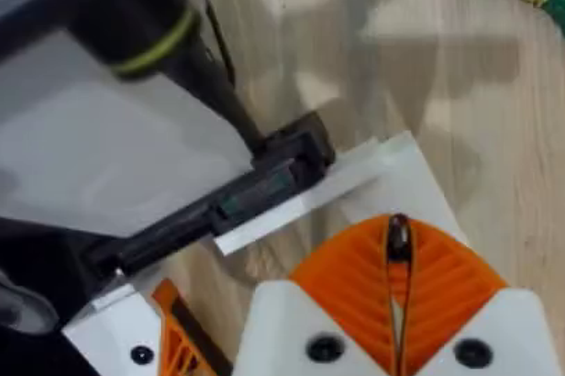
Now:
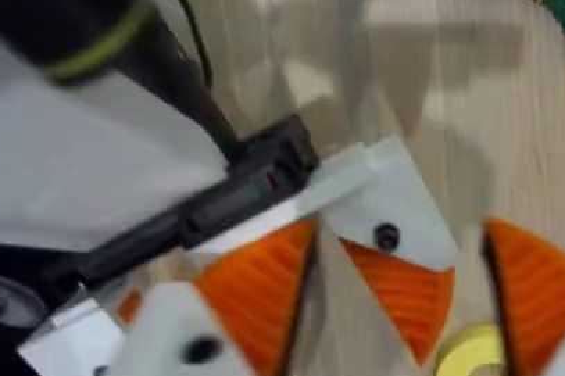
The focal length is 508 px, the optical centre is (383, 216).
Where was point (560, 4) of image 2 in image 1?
[559, 9]
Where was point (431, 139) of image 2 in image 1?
[436, 139]
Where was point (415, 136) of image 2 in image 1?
[421, 136]
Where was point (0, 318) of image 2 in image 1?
[12, 324]
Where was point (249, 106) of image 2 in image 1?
[263, 107]
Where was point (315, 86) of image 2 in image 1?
[326, 88]
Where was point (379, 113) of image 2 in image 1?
[387, 113]
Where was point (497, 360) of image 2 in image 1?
hidden
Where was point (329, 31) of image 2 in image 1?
[339, 36]
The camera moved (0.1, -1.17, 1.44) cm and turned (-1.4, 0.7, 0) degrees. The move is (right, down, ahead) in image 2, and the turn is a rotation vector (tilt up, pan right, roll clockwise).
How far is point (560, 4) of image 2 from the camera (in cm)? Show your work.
Same point in image 1: (559, 9)
Lens distortion: small
Corrected for the turn = (559, 9) rotated by (1.4, -0.7, 0) degrees = (554, -5)
Disparity in y = -5 − 4 = -9 px, too small to triangulate
Depth ≈ 32.8 cm
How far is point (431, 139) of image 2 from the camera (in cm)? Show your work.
Same point in image 1: (436, 139)
Lens distortion: small
Corrected for the turn = (436, 139) rotated by (1.4, -0.7, 0) degrees = (430, 126)
Disparity in y = 126 − 139 = -13 px
Pixels from centre = 126 − 216 = -90 px
Depth = (focal length × move down − pixels from centre × move ahead) ÷ disparity = (508 × (-1.17) − (-90) × 1.44) ÷ (-13) = (-594.36 − (-129.6)) ÷ (-13) = -464.76 ÷ (-13) = 35.8 cm
